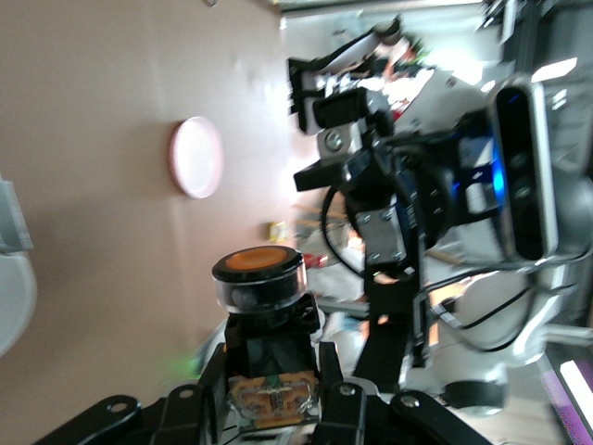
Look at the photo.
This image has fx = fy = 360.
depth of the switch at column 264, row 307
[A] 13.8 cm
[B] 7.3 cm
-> A
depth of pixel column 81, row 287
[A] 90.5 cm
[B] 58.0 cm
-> B
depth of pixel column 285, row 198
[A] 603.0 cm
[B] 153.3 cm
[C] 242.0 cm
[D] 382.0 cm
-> B
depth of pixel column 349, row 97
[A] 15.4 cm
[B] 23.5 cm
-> B
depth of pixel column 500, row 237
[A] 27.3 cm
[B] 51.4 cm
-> A
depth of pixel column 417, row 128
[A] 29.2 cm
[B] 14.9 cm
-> A
